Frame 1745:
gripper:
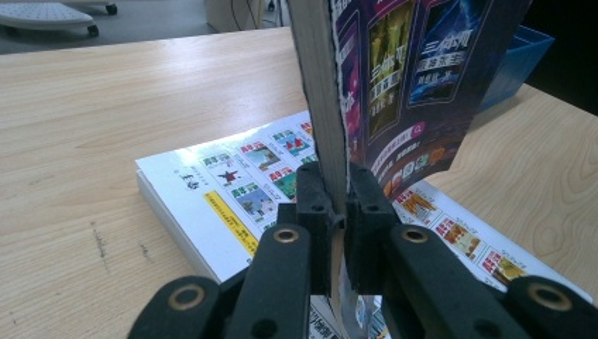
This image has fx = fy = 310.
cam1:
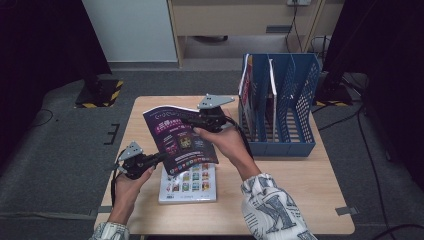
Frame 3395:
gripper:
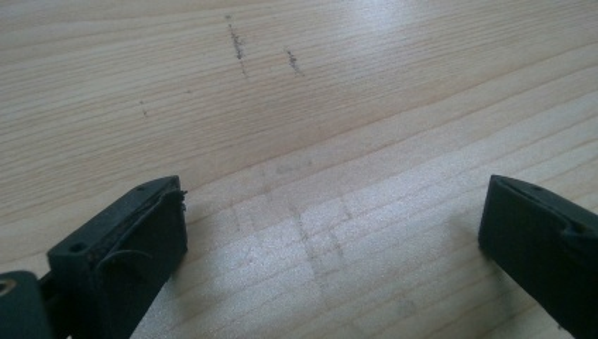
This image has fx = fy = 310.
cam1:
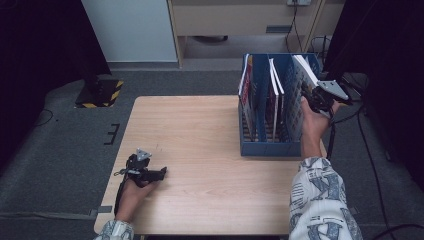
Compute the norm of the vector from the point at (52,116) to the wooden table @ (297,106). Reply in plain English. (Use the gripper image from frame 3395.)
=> Measured point to point, the point at (52,116) and the wooden table @ (297,106) are 98 mm apart.
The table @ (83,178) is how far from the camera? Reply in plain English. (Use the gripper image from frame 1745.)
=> The picture puts the table @ (83,178) at a depth of 221 mm.
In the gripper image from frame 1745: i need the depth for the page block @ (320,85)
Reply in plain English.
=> From where the picture was taken, the page block @ (320,85) is about 75 mm away.
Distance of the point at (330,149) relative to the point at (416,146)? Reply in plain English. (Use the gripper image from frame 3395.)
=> In the real scene, the point at (416,146) and the point at (330,149) are separated by 32 mm, point to point.
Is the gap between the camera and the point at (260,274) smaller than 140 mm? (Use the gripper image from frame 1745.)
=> yes
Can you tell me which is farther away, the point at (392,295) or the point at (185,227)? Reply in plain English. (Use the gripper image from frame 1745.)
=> Depth comparison of the point at (392,295) and the point at (185,227): the farther is the point at (185,227).
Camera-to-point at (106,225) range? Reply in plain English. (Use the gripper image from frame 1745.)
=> The camera sees the point at (106,225) at a depth of 197 mm.
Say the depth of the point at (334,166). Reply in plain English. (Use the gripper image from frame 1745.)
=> The depth at the point at (334,166) is 86 mm.
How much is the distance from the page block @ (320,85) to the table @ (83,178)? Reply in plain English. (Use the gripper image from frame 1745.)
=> distance from the page block @ (320,85) to the table @ (83,178) is roughly 220 mm
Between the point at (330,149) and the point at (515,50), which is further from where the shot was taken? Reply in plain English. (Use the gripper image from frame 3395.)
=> Of the point at (515,50) and the point at (330,149), the one with the larger depth is the point at (515,50).
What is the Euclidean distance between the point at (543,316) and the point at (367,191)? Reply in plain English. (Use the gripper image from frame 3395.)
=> The direct distance between the point at (543,316) and the point at (367,191) works out to 62 mm.
